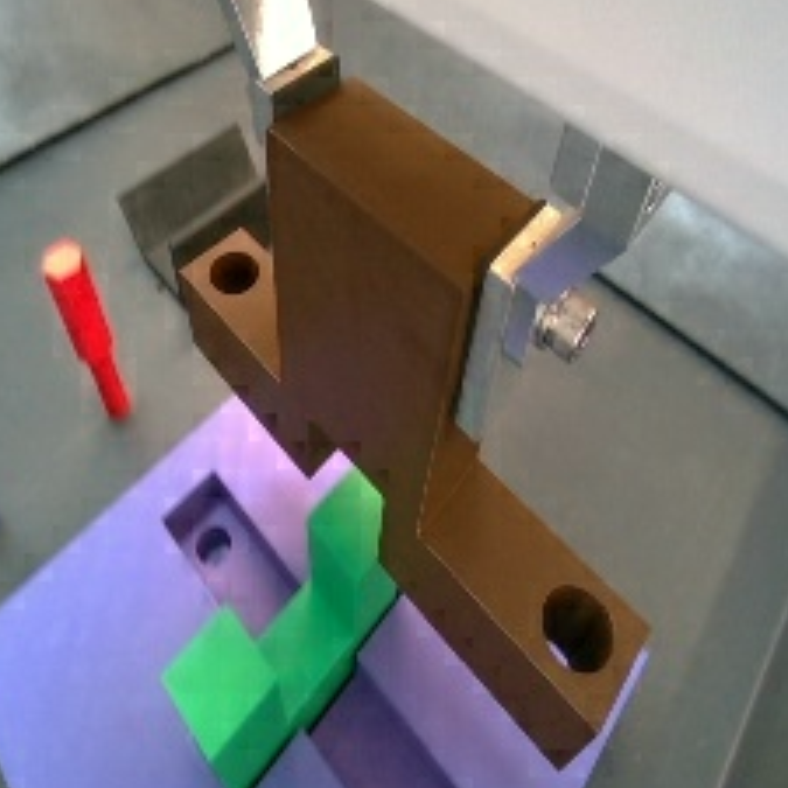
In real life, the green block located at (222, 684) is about 5.8 cm long.
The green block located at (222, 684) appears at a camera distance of 19.2 cm.
